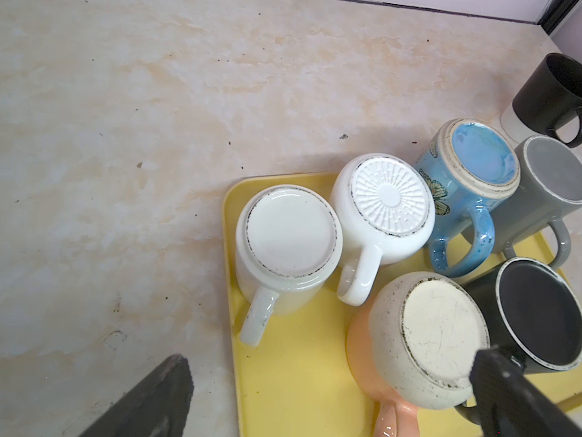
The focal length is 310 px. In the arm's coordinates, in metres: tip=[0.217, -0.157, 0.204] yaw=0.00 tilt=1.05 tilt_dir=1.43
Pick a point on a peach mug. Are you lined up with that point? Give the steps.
Peach mug: pixel (440, 335)
Going straight down, the gripper lands at: (272, 399)
Gap right in the image ≈ 0.106 m
Gap up in the image ≈ 0.033 m
Image right, in the arm's axes = (cos(yaw), sin(yaw)) = (cos(0.00), sin(0.00)) = (1.000, 0.000)
Image up, in the arm's axes = (-sin(yaw), cos(yaw)) = (0.000, 1.000)
Move = gap right · image right + gap up · image up = 0.106 · (1.000, 0.000) + 0.033 · (0.000, 1.000) = (0.106, 0.033) m
Goal = tip + move = (0.217, -0.157) + (0.106, 0.033) = (0.323, -0.124) m
Distance to move = √(0.106² + 0.033²) = 0.111 m
Lined up (within 0.02 m)? 0.111 ≥ 0.02, so no
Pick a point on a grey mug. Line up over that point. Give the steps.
Grey mug: pixel (557, 176)
Going straight down, the gripper lands at: (272, 399)
Gap right in the image ≈ 0.245 m
Gap up in the image ≈ 0.164 m
Image right, in the arm's axes = (cos(yaw), sin(yaw)) = (cos(0.00), sin(0.00)) = (1.000, 0.000)
Image up, in the arm's axes = (-sin(yaw), cos(yaw)) = (0.000, 1.000)
Move = gap right · image right + gap up · image up = 0.245 · (1.000, 0.000) + 0.164 · (0.000, 1.000) = (0.245, 0.164) m
Goal = tip + move = (0.217, -0.157) + (0.245, 0.164) = (0.462, 0.007) m
Distance to move = √(0.245² + 0.164²) = 0.295 m
Already lined up (within 0.02 m)? 0.295 ≥ 0.02, so no
